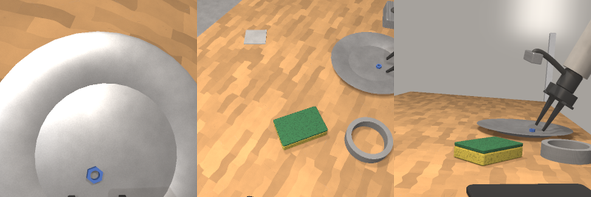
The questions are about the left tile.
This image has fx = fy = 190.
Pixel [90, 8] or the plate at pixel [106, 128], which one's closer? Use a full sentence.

Looking at the plate at pixel [106, 128] and pixel [90, 8], the camera sits closer to the plate at pixel [106, 128].

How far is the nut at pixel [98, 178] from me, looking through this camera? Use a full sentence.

The estimated depth of the nut at pixel [98, 178] from the camera is 15.2 cm.

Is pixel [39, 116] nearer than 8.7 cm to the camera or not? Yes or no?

No

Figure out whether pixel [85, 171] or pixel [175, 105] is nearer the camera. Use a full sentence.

Of pixel [175, 105] and pixel [85, 171], nearest the camera position is pixel [85, 171].

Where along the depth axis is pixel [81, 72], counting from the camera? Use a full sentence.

The camera depth at pixel [81, 72] is 17.2 cm.

